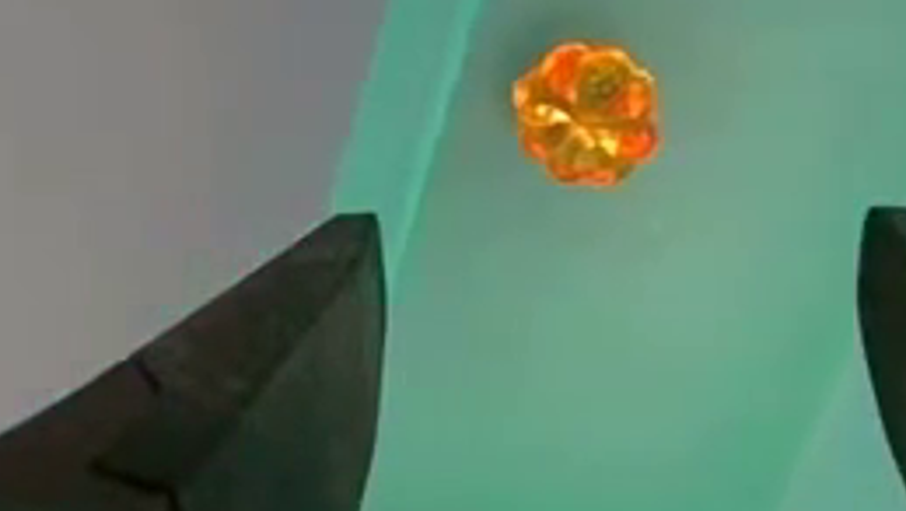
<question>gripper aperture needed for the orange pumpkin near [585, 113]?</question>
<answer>2.3 centimetres</answer>
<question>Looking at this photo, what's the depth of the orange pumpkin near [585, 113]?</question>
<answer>17.7 centimetres</answer>
